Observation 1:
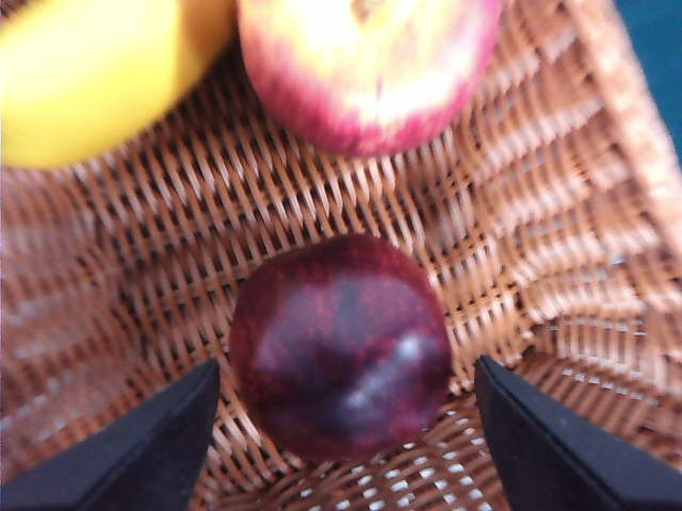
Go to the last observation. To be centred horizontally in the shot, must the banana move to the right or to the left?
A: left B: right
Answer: B: right
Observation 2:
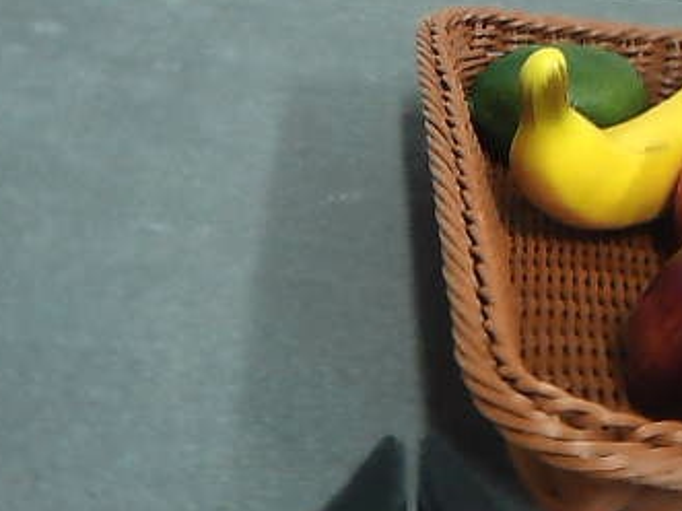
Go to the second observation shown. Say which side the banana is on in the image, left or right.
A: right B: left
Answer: A: right
